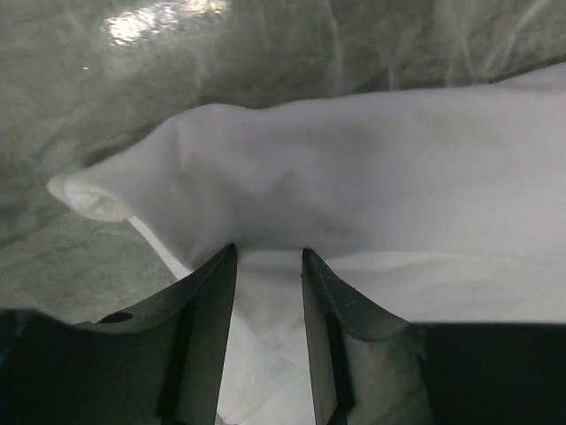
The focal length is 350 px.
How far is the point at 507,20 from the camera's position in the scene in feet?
0.35

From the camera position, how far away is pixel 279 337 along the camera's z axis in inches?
7.31

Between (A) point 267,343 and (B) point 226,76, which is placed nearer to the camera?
(B) point 226,76

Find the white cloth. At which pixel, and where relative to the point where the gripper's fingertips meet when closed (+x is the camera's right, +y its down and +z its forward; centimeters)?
(354, 168), offset (3.3, -3.5, -1.8)

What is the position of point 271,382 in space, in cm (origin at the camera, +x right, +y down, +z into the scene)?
(-0.6, 10.0, 20.5)

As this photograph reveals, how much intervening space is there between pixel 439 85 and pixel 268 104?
0.06 m

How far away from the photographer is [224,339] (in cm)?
12.3

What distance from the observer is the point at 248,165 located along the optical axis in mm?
129

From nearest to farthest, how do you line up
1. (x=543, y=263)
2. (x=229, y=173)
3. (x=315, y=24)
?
(x=315, y=24)
(x=229, y=173)
(x=543, y=263)

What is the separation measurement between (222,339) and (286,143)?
2.87 inches

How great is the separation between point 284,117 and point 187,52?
37 mm

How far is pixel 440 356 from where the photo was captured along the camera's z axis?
0.03 meters

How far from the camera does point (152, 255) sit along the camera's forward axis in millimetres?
154

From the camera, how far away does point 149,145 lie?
0.406ft

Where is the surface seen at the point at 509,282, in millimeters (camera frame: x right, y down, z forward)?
(114, 34, 171)

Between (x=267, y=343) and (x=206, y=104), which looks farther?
(x=267, y=343)

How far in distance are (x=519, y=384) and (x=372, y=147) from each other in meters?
0.10

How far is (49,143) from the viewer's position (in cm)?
12.5
